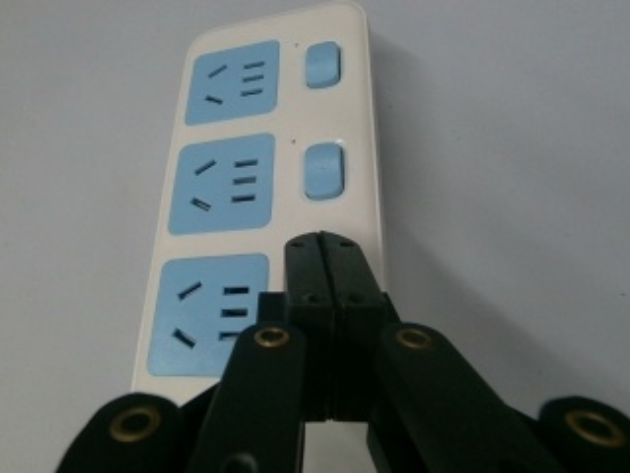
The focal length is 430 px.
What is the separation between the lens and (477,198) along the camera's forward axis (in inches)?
5.77

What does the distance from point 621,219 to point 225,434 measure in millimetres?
134

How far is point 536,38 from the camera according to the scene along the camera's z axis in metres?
0.167

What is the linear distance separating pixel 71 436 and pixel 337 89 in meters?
0.149

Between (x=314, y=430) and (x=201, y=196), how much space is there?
0.079 meters

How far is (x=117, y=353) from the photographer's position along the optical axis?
15.0 cm

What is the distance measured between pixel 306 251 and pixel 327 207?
35mm

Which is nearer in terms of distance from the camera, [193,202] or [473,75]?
[193,202]

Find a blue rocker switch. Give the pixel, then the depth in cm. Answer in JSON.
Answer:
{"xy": [323, 170], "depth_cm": 12.7}

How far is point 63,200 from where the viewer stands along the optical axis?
0.613ft

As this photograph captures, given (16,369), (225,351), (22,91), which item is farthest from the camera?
(22,91)

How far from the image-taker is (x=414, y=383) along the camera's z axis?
6.1 cm

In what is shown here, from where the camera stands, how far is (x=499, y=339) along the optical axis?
0.420 feet

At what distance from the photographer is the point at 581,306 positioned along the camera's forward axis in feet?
0.418

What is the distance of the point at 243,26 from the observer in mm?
163

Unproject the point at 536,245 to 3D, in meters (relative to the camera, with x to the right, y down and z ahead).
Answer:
(0.067, 0.003, 0.137)

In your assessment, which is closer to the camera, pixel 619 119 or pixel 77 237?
pixel 619 119

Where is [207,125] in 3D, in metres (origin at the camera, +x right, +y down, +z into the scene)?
(-0.037, -0.039, 0.146)
